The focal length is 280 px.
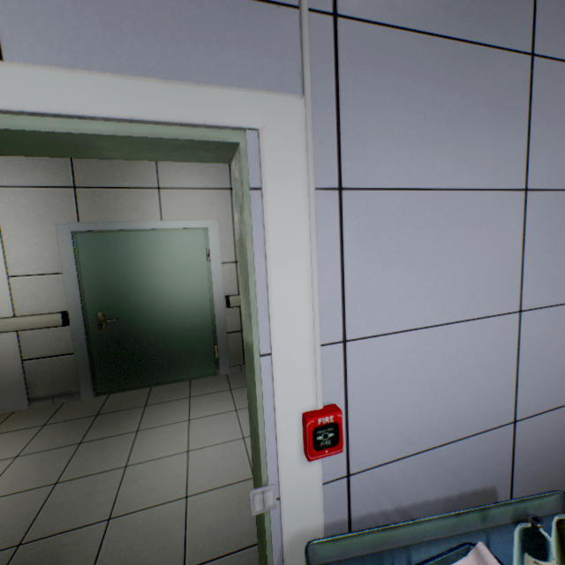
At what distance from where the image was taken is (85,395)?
3576 mm

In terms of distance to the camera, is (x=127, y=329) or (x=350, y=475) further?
(x=127, y=329)

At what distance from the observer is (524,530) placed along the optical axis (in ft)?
2.97

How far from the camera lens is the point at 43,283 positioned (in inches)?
132

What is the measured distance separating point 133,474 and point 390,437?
2.28 meters

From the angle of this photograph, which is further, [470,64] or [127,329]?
[127,329]

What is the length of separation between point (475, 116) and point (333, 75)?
559mm

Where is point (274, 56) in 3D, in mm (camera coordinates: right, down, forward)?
(-21, -623, 780)

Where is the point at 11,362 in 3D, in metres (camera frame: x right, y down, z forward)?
(-3.18, 0.94, 3.31)

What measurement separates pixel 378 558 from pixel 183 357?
3475 millimetres

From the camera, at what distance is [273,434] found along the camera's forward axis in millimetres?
894

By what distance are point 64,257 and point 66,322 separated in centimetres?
79

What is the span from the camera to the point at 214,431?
2805 mm

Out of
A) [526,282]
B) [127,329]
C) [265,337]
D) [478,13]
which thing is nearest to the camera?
[265,337]

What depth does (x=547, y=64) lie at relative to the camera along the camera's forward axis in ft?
3.53

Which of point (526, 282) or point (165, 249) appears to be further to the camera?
point (165, 249)

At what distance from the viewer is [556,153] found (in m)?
1.14

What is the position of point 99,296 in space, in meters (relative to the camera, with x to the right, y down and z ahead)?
(-2.28, 0.17, 3.52)

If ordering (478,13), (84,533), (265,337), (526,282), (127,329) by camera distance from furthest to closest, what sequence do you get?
(127,329) → (84,533) → (526,282) → (478,13) → (265,337)

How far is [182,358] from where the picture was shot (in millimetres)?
3893

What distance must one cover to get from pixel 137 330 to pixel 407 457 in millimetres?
3534

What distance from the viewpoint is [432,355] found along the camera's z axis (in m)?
1.05

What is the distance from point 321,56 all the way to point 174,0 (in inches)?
15.8
